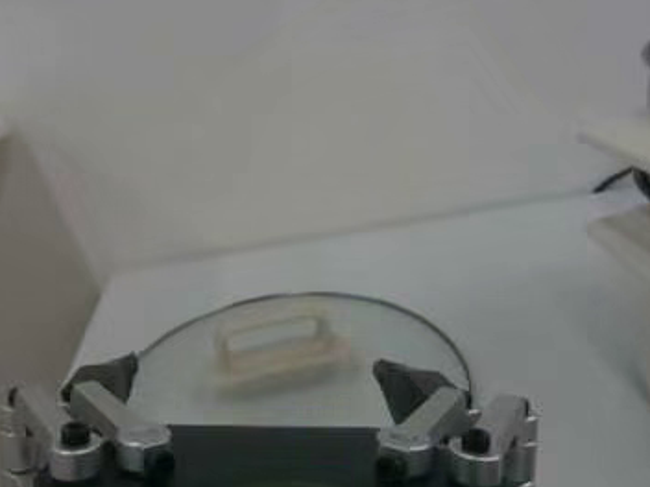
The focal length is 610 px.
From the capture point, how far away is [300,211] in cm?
71.3

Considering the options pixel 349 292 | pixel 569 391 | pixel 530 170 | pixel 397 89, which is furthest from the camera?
pixel 530 170

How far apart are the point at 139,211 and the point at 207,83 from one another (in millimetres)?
169

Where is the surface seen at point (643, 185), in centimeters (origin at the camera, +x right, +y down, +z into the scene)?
(17.9, -3.4, 37.3)

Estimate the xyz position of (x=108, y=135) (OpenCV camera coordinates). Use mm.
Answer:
(-243, -121, 650)

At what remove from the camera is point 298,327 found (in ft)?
1.516

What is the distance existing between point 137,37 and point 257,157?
0.603ft

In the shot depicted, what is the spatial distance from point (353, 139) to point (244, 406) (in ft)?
1.128

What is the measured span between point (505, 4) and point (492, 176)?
18.6cm

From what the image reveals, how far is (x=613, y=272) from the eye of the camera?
58.2 centimetres

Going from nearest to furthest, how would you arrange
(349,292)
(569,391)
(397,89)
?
1. (569,391)
2. (349,292)
3. (397,89)

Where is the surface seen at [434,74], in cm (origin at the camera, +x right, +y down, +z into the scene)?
(11.6, -18.2, 67.2)

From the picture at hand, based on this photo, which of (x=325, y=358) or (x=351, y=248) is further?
(x=351, y=248)

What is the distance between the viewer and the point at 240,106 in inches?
25.87

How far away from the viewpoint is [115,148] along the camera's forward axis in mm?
657

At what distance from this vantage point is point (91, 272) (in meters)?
0.712

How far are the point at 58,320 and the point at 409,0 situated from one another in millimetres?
555

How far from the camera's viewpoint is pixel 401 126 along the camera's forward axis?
689mm

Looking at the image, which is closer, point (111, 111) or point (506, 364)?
point (506, 364)

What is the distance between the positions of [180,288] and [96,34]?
11.26 inches

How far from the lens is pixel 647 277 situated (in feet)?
1.080

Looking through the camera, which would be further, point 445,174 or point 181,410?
point 445,174

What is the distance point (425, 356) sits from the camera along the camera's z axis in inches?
19.71
